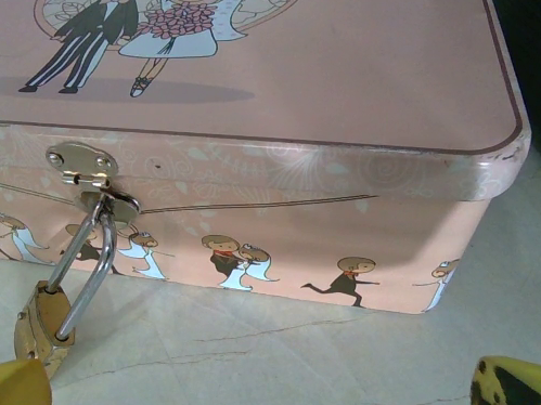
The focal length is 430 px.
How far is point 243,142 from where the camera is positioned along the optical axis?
0.113 meters

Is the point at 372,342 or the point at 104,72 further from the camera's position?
the point at 372,342

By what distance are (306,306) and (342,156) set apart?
8.4 cm

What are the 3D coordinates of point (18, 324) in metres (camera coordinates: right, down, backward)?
(-0.096, 0.047, -0.156)

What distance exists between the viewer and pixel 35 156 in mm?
130

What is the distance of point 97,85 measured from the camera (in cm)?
13.6

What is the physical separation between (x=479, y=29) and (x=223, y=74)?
0.082 metres

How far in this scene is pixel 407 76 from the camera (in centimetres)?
12.6

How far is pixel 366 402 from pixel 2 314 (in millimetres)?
155

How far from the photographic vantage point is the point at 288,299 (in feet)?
0.577

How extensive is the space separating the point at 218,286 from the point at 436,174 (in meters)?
0.104

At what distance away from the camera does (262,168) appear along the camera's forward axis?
0.384 ft

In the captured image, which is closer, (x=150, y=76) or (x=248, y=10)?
(x=150, y=76)

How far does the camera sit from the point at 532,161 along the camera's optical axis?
0.220m

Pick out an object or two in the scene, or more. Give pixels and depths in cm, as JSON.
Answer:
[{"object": "pink tin", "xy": [269, 79], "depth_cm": 13.1}, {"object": "small brass padlock", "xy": [42, 328], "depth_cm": 14.6}]

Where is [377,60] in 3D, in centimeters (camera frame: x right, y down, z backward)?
(3.3, -4.4, -13.3)

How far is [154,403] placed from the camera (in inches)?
5.92

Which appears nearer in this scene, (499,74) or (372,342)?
(499,74)
